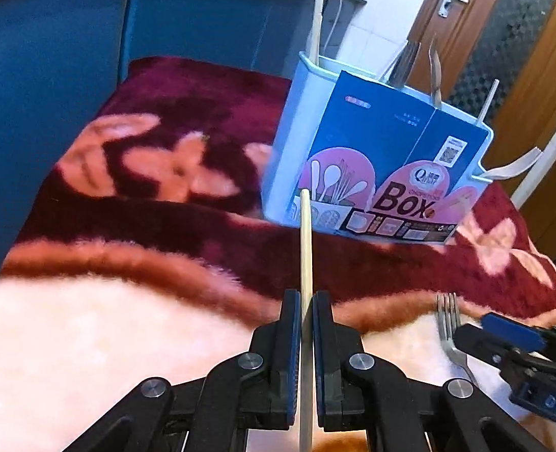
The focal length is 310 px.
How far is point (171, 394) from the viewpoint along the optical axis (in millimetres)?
69

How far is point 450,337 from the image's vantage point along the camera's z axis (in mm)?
191

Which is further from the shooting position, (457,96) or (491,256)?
(457,96)

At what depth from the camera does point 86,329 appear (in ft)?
0.455

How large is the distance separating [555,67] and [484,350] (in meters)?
1.572

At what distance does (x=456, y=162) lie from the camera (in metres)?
0.202

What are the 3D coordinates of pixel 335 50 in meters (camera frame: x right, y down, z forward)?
(0.269, -0.864, 1.361)

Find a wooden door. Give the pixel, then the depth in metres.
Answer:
[515,20], 0.874 metres

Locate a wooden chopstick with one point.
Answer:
(306,256)

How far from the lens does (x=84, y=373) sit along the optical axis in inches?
4.81

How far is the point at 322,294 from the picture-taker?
11.8cm

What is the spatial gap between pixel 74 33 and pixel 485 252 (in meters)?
0.634

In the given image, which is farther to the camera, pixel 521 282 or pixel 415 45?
pixel 521 282

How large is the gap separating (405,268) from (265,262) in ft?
0.371

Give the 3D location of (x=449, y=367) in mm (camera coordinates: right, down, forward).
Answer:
(113, 97, 174)

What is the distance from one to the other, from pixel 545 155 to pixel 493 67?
0.513 m

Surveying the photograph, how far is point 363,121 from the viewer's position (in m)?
0.179

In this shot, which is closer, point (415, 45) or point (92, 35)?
point (415, 45)

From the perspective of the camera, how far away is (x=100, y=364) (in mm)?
129

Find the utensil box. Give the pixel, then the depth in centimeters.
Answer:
[378, 154], 19.3 centimeters
